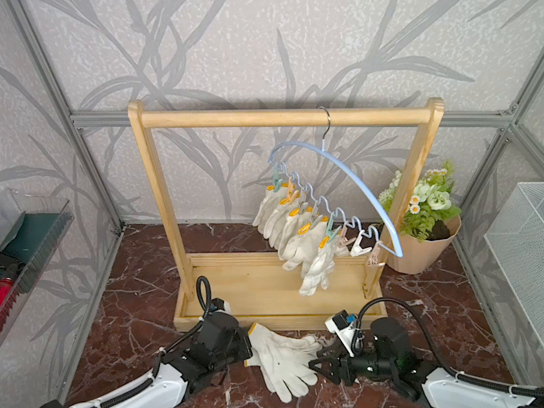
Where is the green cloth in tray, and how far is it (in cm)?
(26, 244), 73.8 cm
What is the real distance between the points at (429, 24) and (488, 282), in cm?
75.7
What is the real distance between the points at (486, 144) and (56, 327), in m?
1.303
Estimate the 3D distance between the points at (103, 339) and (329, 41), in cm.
94.7
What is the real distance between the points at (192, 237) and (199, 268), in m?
0.147
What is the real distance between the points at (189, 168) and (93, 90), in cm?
32.1
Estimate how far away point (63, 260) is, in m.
0.972
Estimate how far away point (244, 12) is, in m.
0.787
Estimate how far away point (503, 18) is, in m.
0.801
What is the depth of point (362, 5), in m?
0.784
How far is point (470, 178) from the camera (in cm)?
114.2
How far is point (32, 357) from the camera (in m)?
0.846
